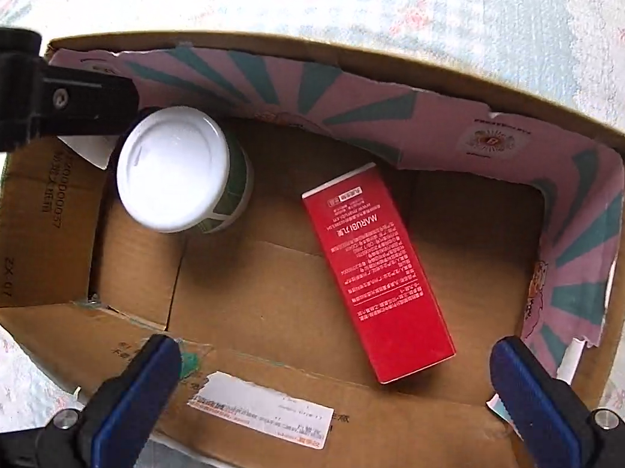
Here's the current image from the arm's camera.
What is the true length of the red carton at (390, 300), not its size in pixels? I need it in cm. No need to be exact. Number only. 10
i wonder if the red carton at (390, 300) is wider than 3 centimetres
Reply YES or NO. YES
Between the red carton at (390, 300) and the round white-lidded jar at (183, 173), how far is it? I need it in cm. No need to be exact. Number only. 12
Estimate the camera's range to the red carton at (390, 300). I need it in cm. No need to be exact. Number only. 17
